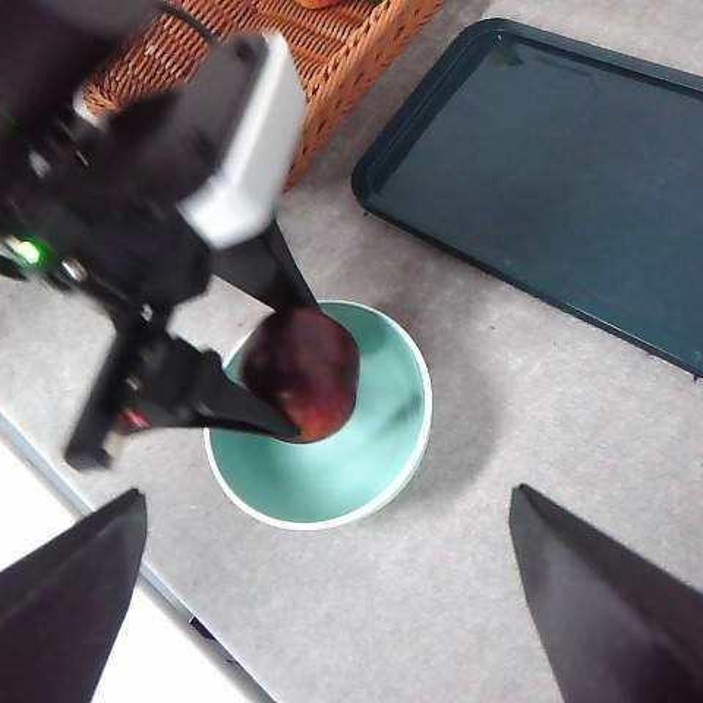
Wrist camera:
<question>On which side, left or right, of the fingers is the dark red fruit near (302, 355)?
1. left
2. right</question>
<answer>1</answer>
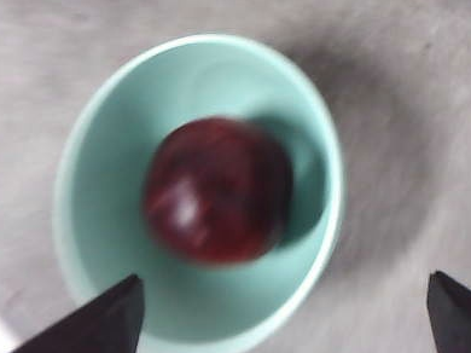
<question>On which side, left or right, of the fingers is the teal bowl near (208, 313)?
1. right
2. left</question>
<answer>2</answer>
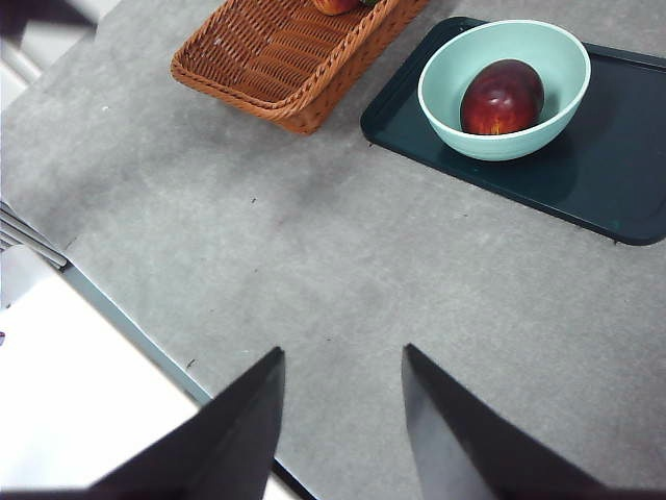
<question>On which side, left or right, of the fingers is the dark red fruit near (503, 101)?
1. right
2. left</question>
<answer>1</answer>
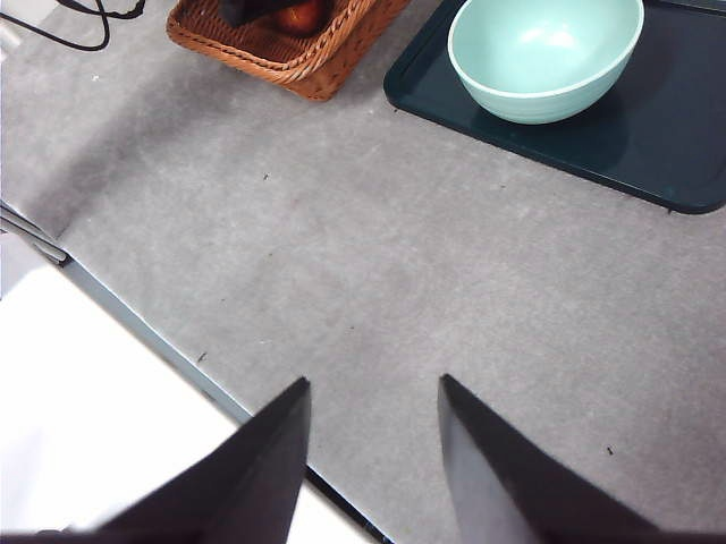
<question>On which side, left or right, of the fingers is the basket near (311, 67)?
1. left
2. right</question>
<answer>1</answer>
